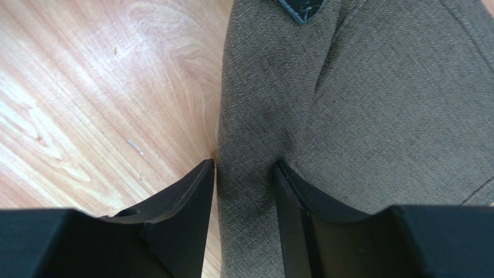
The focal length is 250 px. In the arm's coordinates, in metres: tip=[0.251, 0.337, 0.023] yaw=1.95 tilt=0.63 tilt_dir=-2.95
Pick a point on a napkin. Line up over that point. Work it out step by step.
Napkin: at (377, 98)
Spot straight below the gripper: (243, 166)
Gap right in the picture ≈ 0.084 m
Gap up in the picture ≈ 0.038 m
Picture right, in the arm's axes = (cos(yaw), sin(yaw)) = (cos(1.95), sin(1.95)) = (-0.370, 0.929)
Picture up, in the arm's axes = (-sin(yaw), cos(yaw)) = (-0.929, -0.370)
Move = gap right × picture right + gap up × picture up = 0.084 × (-0.370, 0.929) + 0.038 × (-0.929, -0.370) = (-0.066, 0.064) m
New position = tip + move = (0.251, 0.337) + (-0.066, 0.064) = (0.185, 0.401) m
Length of the move = √((-0.066)² + 0.064²) = 0.092 m
Already lined up (within 0.02 m)? 0.092 ≥ 0.02, so no
